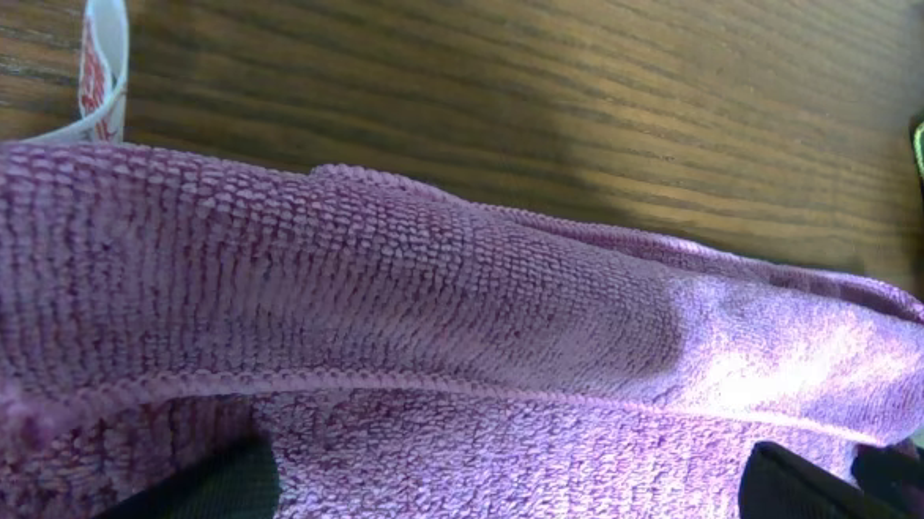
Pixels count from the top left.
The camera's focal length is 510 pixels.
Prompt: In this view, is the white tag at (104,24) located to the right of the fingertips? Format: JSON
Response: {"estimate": false}

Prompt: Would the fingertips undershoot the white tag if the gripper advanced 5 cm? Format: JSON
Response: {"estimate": false}

